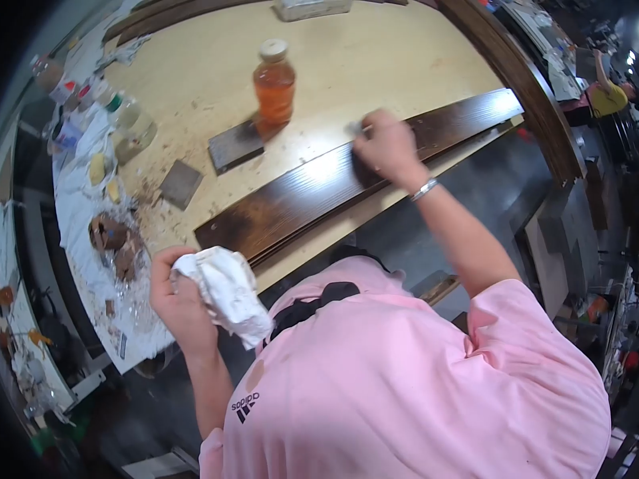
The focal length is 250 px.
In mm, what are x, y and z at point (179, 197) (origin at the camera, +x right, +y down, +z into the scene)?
(-267, -79, 408)

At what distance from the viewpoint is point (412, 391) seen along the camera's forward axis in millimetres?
145

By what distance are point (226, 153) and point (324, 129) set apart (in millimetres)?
201

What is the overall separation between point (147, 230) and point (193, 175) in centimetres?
14.7

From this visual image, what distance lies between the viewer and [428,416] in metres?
0.124

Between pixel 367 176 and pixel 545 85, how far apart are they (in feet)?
2.607

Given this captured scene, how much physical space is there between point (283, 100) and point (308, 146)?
0.387 ft

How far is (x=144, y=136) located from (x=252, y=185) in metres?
0.283

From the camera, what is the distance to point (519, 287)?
217 millimetres

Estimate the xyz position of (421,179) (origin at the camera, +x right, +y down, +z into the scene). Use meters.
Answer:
(0.147, -0.089, 0.329)

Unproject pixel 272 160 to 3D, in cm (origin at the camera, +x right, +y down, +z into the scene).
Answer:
(-9.4, -15.3, 45.6)

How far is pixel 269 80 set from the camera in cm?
31.4

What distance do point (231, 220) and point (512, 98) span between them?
80.4 cm

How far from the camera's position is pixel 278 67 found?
0.302 metres

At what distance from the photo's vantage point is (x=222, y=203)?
43.7 centimetres

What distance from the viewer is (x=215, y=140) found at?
1.369 feet

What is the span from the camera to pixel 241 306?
0.208 metres

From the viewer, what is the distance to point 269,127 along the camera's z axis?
44.6 cm
